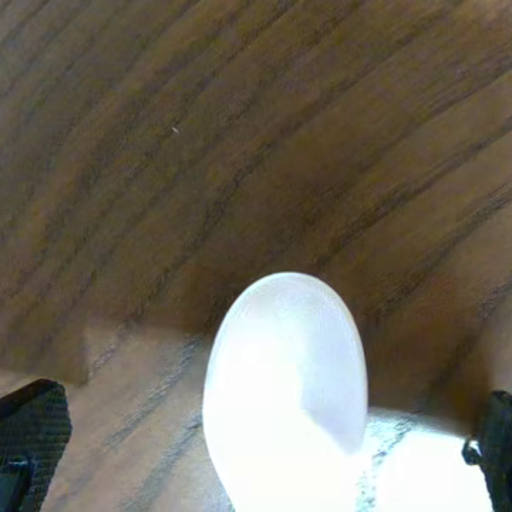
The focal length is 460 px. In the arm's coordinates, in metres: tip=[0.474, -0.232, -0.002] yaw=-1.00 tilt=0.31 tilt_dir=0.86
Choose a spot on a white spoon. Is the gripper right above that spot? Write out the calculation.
White spoon: pixel (288, 377)
Spot straight below the gripper: (268, 420)
Gap right in the image ≈ 0.004 m
Gap up in the image ≈ 0.009 m
Image right, in the arm's axes = (cos(yaw), sin(yaw)) = (cos(-1.00), sin(-1.00)) = (0.540, -0.841)
Image up, in the arm's axes = (-sin(yaw), cos(yaw)) = (0.841, 0.540)
Move = gap right * image right + gap up * image up = 0.004 * (0.540, -0.841) + 0.009 * (0.841, 0.540) = (0.010, 0.001) m
Target = tip + move = (0.474, -0.232) + (0.010, 0.001) = (0.484, -0.231) m
Distance to move = sqrt(0.010^2 + 0.001^2) = 0.010 m
Lined up (within 0.02 m)? 0.010 < 0.02, so yes
